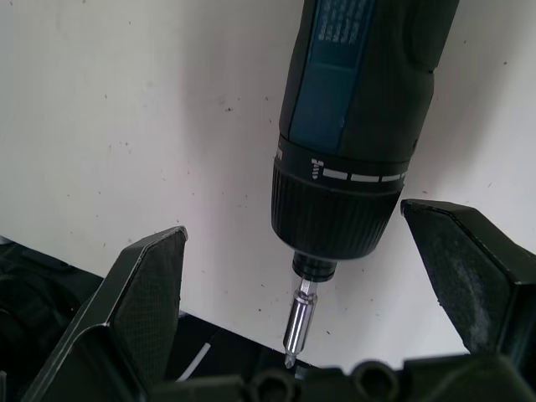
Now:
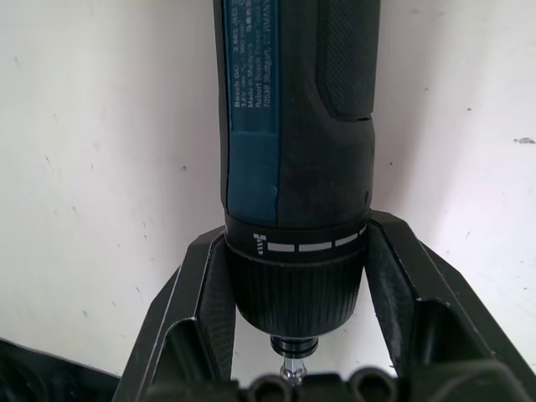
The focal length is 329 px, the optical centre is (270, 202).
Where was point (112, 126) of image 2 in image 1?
[179, 74]
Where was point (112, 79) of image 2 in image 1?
[184, 30]
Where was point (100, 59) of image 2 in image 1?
[175, 11]
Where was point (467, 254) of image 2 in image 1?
[497, 220]
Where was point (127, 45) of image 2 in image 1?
out of view
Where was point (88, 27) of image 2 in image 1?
out of view
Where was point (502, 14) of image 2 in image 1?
out of view
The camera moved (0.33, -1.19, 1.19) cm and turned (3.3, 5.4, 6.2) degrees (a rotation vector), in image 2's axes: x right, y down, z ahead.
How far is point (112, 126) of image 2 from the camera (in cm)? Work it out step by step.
In image 1: (179, 74)
Lens distortion: small
Without the rotation = (179, 74) rotated by (-3.3, -5.4, -6.2) degrees = (134, 104)
Parallax in x = 134 - 112 = 22 px
Pixels from centre = 134 - 270 = -136 px
Depth = (focal length × move right - pixels from centre × move ahead) / parallax = (329 × 0.33 - (-136) × 1.19) / 22 = (108.57 - (-161.84)) / 22 = 270.41 / 22 = 12.3 cm
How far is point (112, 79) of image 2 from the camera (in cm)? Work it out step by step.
In image 1: (184, 30)
Lens distortion: small
Without the rotation = (184, 30) rotated by (-3.3, -5.4, -6.2) degrees = (135, 60)
Parallax in x = 135 - 112 = 23 px
Pixels from centre = 135 - 270 = -135 px
Depth = (focal length × move right - pixels from centre × move ahead) / parallax = (329 × 0.33 - (-135) × 1.19) / 23 = (108.57 - (-160.65)) / 23 = 269.22 / 23 = 11.7 cm
